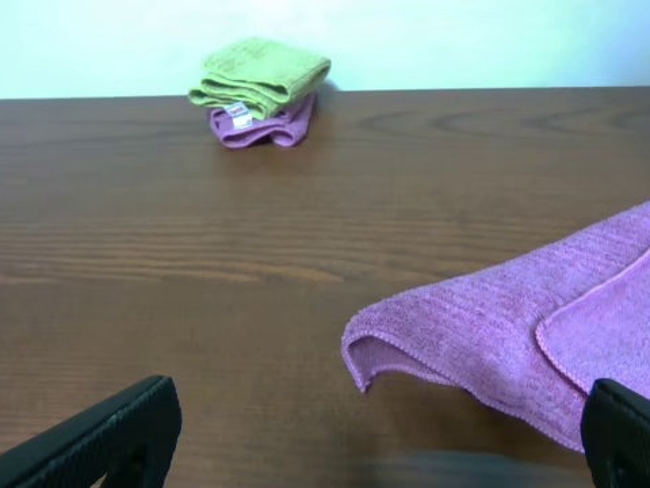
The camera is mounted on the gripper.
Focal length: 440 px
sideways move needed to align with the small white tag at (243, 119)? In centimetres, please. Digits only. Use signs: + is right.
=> -14.0
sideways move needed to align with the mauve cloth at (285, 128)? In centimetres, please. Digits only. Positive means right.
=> -9.8
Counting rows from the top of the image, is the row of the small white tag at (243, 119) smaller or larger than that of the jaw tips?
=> smaller
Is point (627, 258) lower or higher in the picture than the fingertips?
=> higher
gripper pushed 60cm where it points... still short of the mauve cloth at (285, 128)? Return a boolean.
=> false
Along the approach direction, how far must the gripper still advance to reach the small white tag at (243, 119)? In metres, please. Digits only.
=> 0.395
